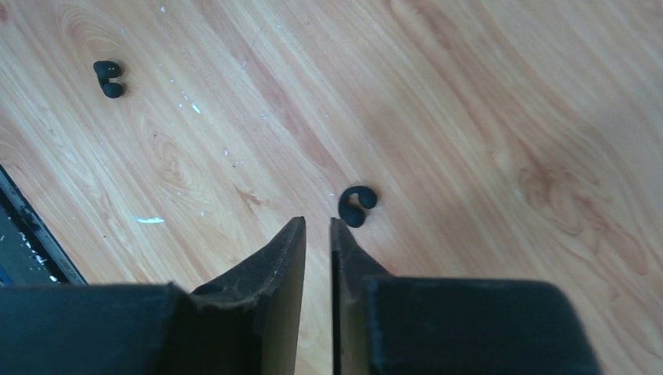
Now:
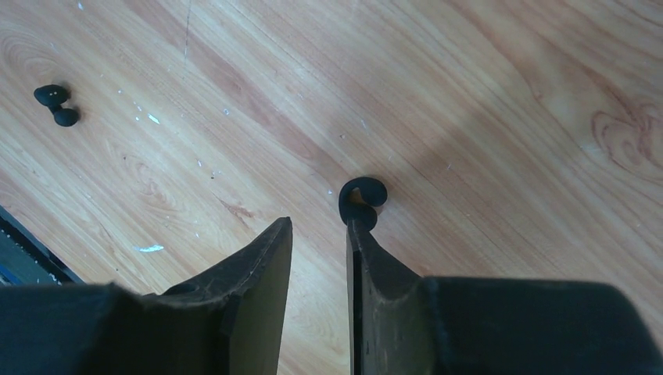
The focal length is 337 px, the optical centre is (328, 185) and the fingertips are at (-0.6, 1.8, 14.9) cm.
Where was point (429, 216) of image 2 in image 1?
[403, 224]
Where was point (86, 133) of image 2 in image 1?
[124, 107]
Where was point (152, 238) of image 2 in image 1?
[155, 211]
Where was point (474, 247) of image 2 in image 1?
[432, 253]
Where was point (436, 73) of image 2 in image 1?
[428, 123]
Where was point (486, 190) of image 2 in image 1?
[447, 210]
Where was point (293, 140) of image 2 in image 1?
[313, 148]
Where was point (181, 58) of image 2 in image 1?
[238, 69]
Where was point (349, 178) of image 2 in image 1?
[350, 185]
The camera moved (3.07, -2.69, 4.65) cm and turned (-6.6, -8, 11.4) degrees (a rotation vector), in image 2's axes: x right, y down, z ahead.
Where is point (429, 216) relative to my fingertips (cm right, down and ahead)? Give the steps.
Match in image 1: (403, 224)
Lens distortion: small
Without the rotation = (403, 224) rotated by (6.6, 8, -11.4) degrees = (456, 165)
Shift in y = 165 - 216 = -51 px
Pixels from centre = 165 - 185 = -20 px
Depth = (focal length · move down - pixels from centre · move ahead) / shift = (337 · (-2.69) - (-20) · 4.65) / (-51) = (-906.53 - (-93)) / (-51) = -813.53 / (-51) = 16.0 cm
Right of the camera = (x - centre x) · depth / focal length = (429 - 328) · 16.0 / 337 = 4.8 cm
Down from the camera = (y - centre y) · depth / focal length = (216 - 185) · 16.0 / 337 = 1.5 cm
From the fingertips = (right, down, depth) - fingertips = (4.8, 1.5, 16.0) - (-0.6, 1.8, 14.9) = (5.4, -0.3, 1.1) cm
Is that point where the fingertips would close? no
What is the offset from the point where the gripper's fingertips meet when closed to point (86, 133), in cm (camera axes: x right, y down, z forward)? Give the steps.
Match in image 1: (124, 107)
Lens distortion: small
Without the rotation = (124, 107) rotated by (6.6, 8, -11.4) degrees = (165, 108)
Shift in x = 165 - 86 = 79 px
Pixels from centre = 165 - 328 = -163 px
Depth = (focal length · move right - pixels from centre · move ahead) / shift = (337 · 3.07 - (-163) · 4.65) / 79 = (1034.59 - (-757.95)) / 79 = 1792.54 / 79 = 22.7 cm
Right of the camera ≈ -16.5 cm
Down from the camera ≈ -3.6 cm
From the fingertips = (right, down, depth) - fingertips = (-16.5, -3.6, 22.7) - (-0.6, 1.8, 14.9) = (-15.9, -5.4, 7.8) cm
Is that point where the fingertips would close? no
